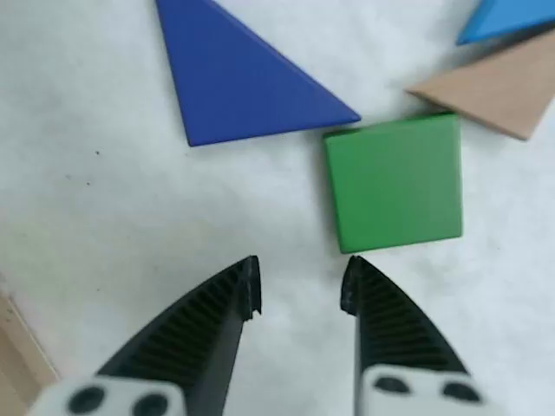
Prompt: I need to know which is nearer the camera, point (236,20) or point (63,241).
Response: Point (236,20)

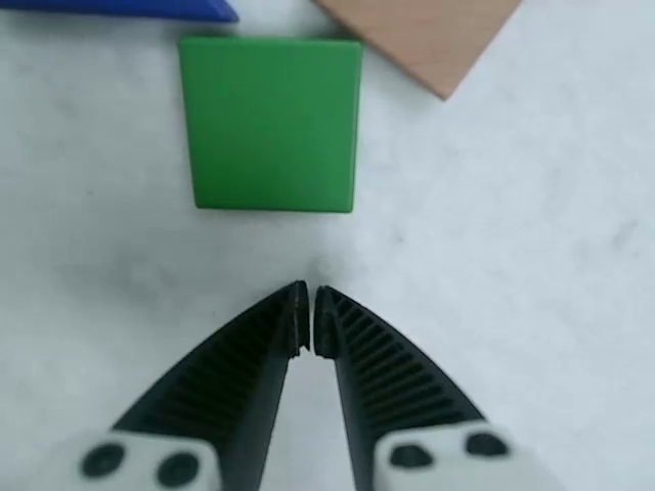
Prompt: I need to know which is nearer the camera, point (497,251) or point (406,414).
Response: Point (406,414)

